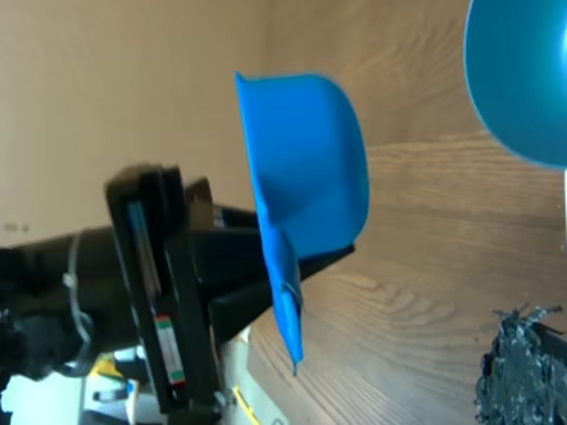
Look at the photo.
How big is the gap between the gripper tips and the bright blue scoop @ <304, 139>?
The fingertips are 104 mm from the bright blue scoop @ <304, 139>.
